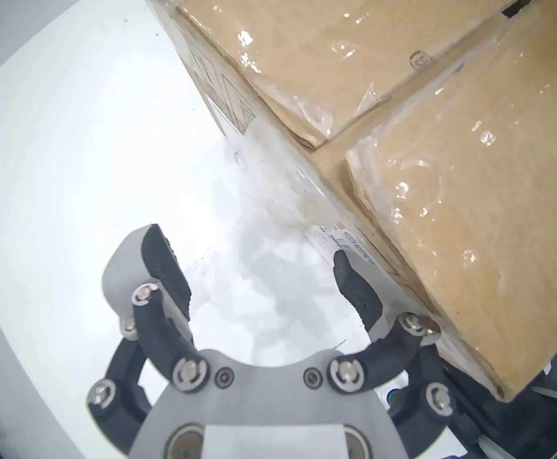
(1) Point <228, 191> — depth?
(A) 13.3 inches
(B) 9.4 inches
Solution: B
(2) What is the distance between the camera and point <230, 305>?
(A) 9.3 inches
(B) 6.2 inches
Solution: A
(3) Which would the camera see as farther away: point <77, 157> or point <162, 247>?
(A) point <162, 247>
(B) point <77, 157>
Solution: B
(4) Between point <421, 377> and point <240, 356>, which is further from where the shot was taken?
(A) point <240, 356>
(B) point <421, 377>
Solution: A
(5) Point <295, 280> — depth?
(A) 6.4 inches
(B) 9.3 inches
Solution: B
(6) Estimate how far point <228, 191> lies from point <421, 377> in the physical scene.
(A) 15.2 inches
(B) 8.7 inches
Solution: B
